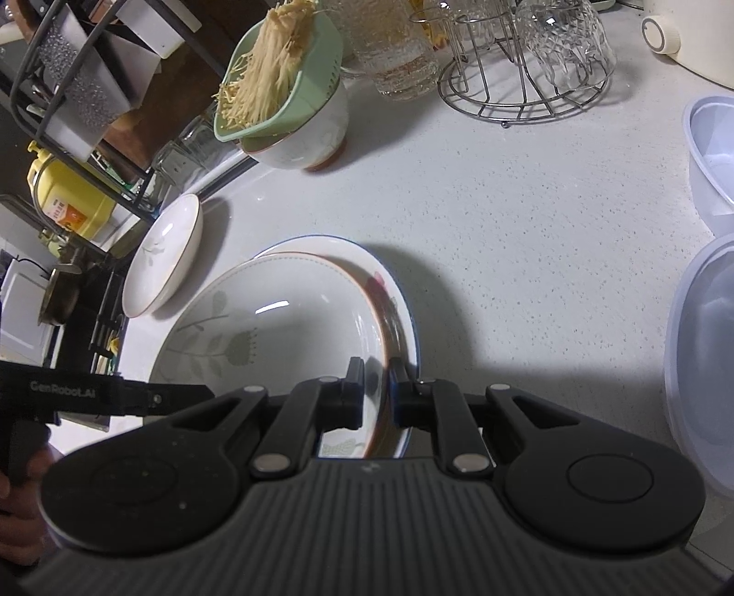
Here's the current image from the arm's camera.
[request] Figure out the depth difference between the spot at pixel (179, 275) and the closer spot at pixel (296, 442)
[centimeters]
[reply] Roughly 27.7 centimeters
